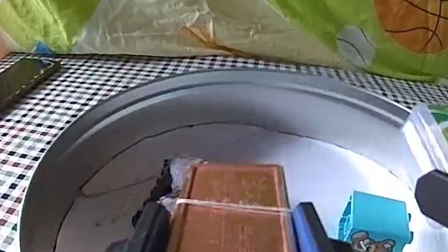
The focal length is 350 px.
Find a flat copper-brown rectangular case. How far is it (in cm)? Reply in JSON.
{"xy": [231, 236], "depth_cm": 10.7}
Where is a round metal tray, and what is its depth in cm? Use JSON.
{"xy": [80, 167], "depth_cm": 21.0}
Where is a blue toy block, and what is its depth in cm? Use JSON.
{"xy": [378, 224], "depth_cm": 18.1}
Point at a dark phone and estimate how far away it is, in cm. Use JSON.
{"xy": [2, 92], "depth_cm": 33.8}
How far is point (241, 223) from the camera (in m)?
0.113
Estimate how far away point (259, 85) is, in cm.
28.6
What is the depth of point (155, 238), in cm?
9.8
